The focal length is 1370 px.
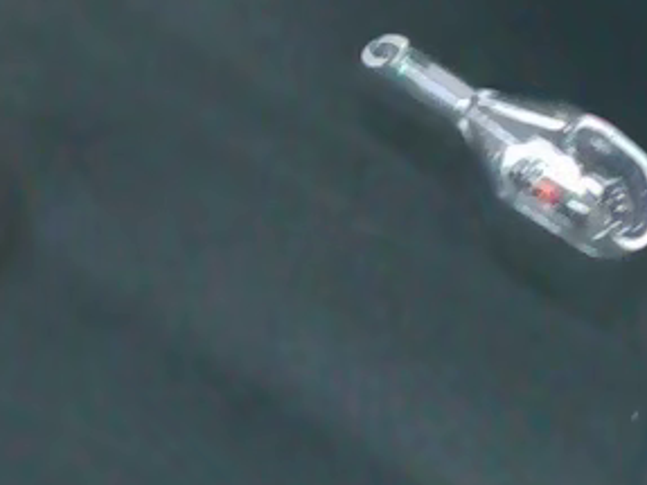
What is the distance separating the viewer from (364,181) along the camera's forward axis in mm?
415

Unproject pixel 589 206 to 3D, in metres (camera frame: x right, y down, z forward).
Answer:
(0.083, -0.011, 0.437)

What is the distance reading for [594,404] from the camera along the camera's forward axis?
1.390 feet

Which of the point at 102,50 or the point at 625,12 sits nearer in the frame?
the point at 102,50

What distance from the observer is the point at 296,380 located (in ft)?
1.262

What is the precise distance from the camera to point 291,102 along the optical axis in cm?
41.3

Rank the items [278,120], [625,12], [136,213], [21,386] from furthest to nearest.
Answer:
1. [625,12]
2. [278,120]
3. [136,213]
4. [21,386]

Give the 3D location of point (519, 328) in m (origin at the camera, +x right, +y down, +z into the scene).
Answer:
(0.059, 0.026, 0.421)

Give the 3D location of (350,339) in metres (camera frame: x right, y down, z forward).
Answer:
(0.008, 0.028, 0.396)

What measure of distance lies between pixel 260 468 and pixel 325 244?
7.0cm

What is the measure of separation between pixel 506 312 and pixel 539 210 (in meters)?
0.036

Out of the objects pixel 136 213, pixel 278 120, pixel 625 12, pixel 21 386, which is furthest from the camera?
pixel 625 12

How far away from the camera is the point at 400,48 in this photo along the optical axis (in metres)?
0.431

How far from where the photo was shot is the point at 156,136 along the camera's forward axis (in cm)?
39.1

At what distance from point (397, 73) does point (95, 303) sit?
12.7cm

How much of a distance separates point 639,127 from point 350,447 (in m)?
0.161

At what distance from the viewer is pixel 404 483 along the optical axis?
1.274 ft

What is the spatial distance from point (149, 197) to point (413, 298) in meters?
0.085

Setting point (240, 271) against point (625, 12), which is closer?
point (240, 271)

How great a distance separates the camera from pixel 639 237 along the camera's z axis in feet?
1.442

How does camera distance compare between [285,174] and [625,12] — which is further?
[625,12]

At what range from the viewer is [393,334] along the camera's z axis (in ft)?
1.319

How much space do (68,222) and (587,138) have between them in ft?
0.546
